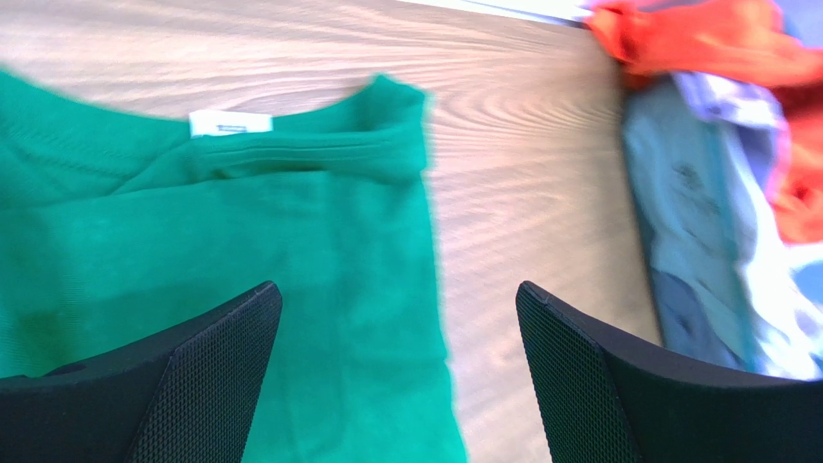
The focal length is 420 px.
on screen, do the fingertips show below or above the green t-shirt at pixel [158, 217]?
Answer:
below
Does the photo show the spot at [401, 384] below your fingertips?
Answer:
yes
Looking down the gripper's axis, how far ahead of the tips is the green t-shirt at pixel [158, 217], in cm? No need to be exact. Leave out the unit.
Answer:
3
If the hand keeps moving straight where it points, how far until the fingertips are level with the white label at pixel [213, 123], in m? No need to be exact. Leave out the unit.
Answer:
0.08
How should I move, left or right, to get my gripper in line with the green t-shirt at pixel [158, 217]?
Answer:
left
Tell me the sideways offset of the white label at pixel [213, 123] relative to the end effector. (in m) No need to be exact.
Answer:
left by 0.08
